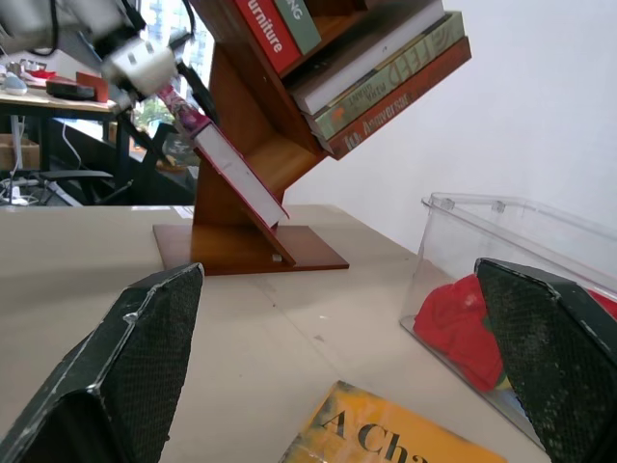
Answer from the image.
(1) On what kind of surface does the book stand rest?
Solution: A beige tabletop
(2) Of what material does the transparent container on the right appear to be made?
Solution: Clear plastic
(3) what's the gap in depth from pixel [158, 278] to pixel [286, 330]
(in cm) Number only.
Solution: 36.9
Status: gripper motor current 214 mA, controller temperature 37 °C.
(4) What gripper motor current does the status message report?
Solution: The reported gripper motor current is 214 mA.
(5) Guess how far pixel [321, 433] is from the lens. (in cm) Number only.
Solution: 30.5
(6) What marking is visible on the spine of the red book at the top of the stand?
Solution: White lettering reading "Furniture"
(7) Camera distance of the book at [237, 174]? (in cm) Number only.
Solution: 43.4
